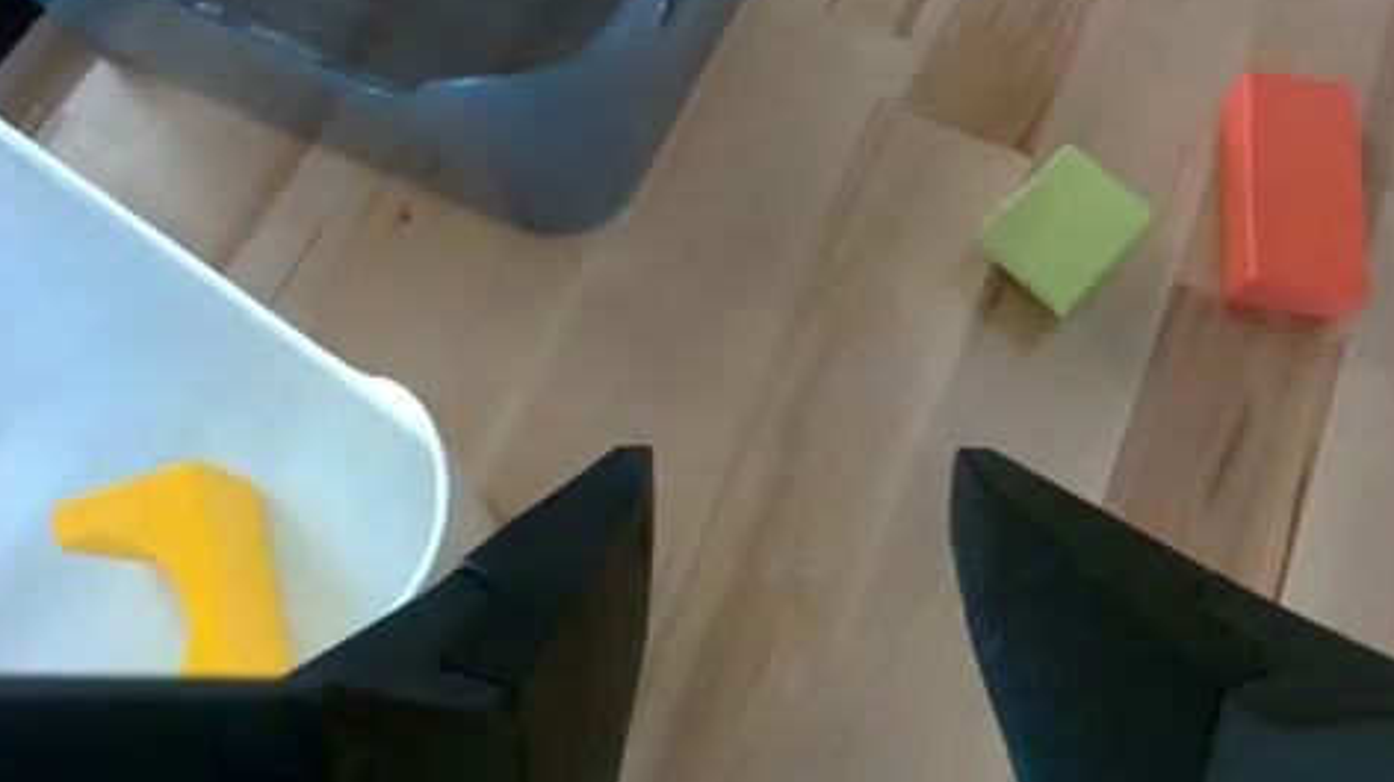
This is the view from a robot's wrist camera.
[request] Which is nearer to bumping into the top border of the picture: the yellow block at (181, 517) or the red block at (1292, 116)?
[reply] the red block
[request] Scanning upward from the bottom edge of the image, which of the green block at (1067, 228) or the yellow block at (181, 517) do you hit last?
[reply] the green block
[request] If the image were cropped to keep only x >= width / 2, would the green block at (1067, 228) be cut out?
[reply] no
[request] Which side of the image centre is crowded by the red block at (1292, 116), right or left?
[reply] right
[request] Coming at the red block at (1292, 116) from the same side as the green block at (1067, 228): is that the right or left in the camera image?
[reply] left
